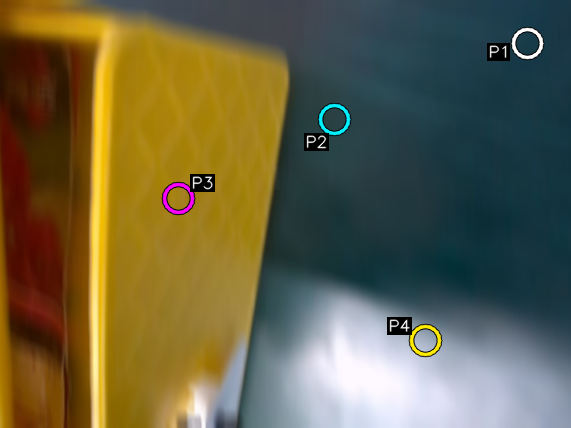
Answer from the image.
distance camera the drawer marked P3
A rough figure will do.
Roughly 3 in
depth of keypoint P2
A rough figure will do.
Roughly 5 in
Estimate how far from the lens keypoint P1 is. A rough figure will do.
Roughly 4 in
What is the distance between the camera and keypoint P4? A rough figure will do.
Roughly 5 in
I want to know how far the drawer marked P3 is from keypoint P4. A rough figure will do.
Roughly 3 in
